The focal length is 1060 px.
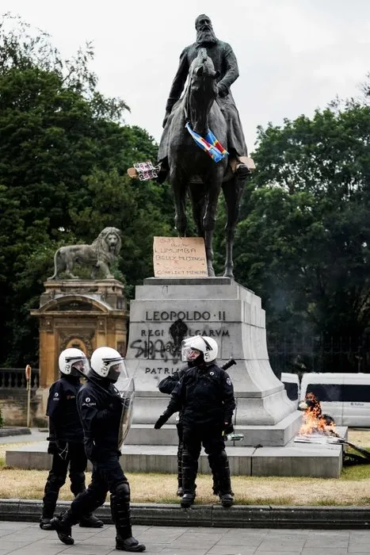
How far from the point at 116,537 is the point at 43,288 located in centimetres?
3294

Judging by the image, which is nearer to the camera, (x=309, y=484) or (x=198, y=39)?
(x=309, y=484)

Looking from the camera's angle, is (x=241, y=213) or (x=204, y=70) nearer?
(x=204, y=70)

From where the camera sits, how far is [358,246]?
44594 mm

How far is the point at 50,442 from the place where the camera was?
35.3 feet

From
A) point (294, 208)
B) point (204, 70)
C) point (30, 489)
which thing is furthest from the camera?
point (294, 208)

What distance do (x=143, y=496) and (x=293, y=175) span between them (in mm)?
35207

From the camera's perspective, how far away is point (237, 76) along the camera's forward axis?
16312 millimetres

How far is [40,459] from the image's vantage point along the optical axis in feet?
46.1

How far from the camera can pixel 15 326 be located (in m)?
43.0

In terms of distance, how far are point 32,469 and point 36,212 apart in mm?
31704

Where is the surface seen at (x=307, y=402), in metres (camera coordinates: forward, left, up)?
(19.09, -2.19, -2.24)

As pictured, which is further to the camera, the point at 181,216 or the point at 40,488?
the point at 181,216

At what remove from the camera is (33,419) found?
3788 centimetres

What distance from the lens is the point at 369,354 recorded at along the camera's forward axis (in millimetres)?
41688

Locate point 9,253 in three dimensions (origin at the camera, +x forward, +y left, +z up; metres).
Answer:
(43.12, 7.13, 0.98)

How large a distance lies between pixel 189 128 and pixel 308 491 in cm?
569

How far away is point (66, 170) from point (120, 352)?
11.7 meters

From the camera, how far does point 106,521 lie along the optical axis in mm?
11195

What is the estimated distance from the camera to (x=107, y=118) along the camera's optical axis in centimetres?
5188

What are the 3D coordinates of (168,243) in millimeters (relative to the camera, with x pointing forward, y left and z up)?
(16156, 253, 523)

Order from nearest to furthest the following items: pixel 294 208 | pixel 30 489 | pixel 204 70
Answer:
pixel 30 489 → pixel 204 70 → pixel 294 208

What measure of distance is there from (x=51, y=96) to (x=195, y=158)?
111ft
